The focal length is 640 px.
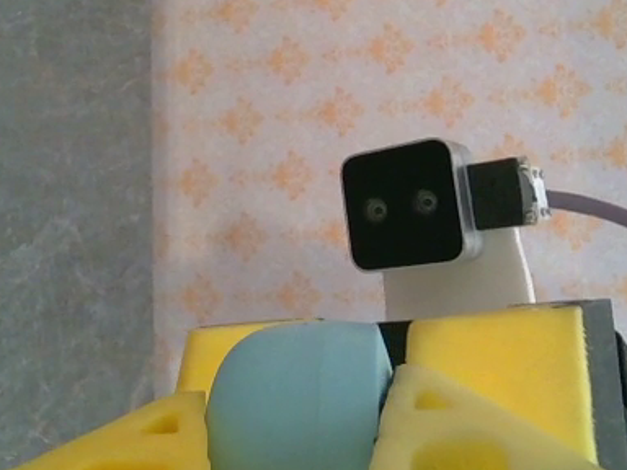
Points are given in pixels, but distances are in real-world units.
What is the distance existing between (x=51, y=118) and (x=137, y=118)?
165 millimetres

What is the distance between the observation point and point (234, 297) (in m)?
0.781

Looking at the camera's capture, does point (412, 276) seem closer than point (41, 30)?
Yes

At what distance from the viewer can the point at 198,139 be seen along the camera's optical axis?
794 millimetres

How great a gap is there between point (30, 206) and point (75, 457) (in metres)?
0.508

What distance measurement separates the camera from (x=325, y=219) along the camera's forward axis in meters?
0.757

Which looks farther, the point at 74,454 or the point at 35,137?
the point at 35,137

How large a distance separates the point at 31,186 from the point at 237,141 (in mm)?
298

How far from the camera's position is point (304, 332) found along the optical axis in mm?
91

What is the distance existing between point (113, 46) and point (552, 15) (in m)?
0.482

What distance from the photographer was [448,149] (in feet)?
0.688

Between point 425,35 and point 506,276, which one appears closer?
point 506,276

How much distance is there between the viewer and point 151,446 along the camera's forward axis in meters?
0.075

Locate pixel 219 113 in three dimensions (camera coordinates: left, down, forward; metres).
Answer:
(0.117, -0.152, 0.788)

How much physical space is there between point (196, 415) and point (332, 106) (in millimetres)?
695

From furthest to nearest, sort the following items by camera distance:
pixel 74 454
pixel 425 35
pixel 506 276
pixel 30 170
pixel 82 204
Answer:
1. pixel 425 35
2. pixel 82 204
3. pixel 30 170
4. pixel 506 276
5. pixel 74 454

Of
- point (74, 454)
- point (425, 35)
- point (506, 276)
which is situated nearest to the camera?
point (74, 454)

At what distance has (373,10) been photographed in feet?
2.440

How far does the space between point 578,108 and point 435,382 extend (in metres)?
0.683

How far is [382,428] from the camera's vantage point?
0.251 ft

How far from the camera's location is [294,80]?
2.512 feet

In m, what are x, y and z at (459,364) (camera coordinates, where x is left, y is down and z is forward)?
(-0.027, 0.023, 0.121)

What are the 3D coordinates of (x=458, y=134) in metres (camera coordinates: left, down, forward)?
(-0.162, -0.113, 0.723)
